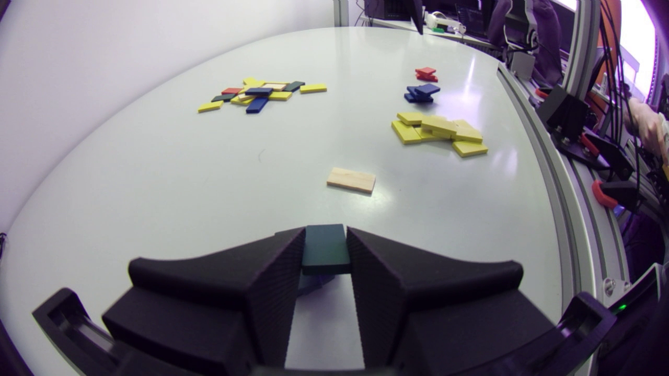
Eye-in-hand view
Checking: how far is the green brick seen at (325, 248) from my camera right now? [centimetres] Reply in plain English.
Roughly 14 cm.
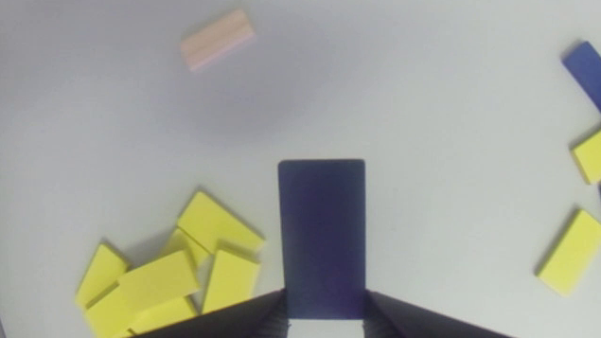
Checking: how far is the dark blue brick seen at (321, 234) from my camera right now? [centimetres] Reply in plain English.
Roughly 12 cm.
